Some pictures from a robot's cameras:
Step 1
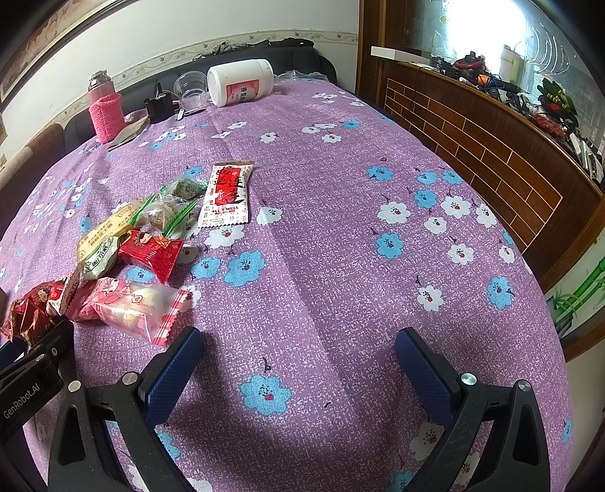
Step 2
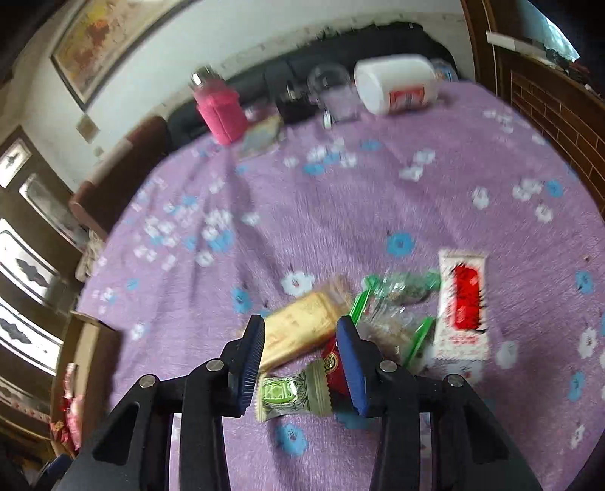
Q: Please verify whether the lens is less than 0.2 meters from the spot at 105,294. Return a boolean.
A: false
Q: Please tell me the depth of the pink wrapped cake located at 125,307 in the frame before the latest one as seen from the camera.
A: 0.098 meters
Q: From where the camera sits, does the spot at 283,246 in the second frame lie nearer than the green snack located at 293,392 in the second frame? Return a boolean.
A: false
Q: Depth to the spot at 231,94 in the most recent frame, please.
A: 0.338 meters
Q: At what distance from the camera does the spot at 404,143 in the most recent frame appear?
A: 0.223 meters
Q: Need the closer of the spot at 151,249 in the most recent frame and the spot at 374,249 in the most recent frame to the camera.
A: the spot at 374,249 in the most recent frame
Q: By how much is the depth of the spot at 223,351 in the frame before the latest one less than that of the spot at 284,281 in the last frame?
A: 0.080 meters
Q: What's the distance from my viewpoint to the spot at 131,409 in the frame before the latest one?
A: 0.046 meters
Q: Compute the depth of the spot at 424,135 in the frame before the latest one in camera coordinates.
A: 0.707 meters
